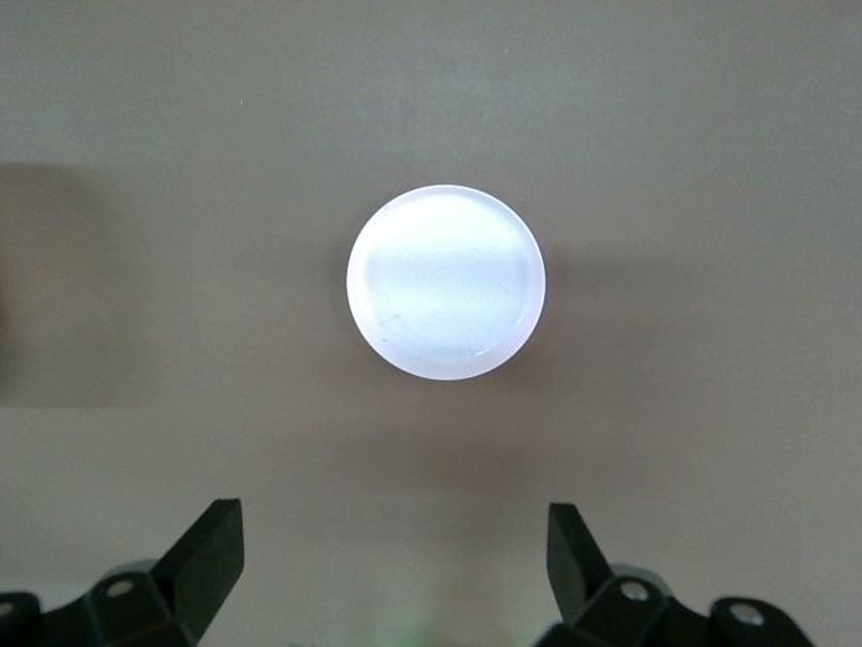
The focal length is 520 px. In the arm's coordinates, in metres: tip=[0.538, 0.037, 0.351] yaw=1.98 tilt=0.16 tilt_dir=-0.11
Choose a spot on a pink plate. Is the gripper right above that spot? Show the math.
Pink plate: pixel (446, 283)
Spot straight below the gripper: (448, 295)
Error right in the image ≈ -0.002 m
Error up in the image ≈ 0.012 m
Image right, in the arm's axes = (cos(yaw), sin(yaw)) = (cos(1.98), sin(1.98)) = (-0.398, 0.917)
Image up, in the arm's axes = (-sin(yaw), cos(yaw)) = (-0.917, -0.398)
Move = error right * image right + error up * image up = -0.002 * (-0.398, 0.917) + 0.012 * (-0.917, -0.398) = (-0.010, -0.007) m
Target = tip + move = (0.538, 0.037) + (-0.010, -0.007) = (0.528, 0.030) m
Length of the move = sqrt((-0.010)^2 + (-0.007)^2) = 0.012 m
Lined up (within 0.02 m)? 0.012 < 0.02, so yes
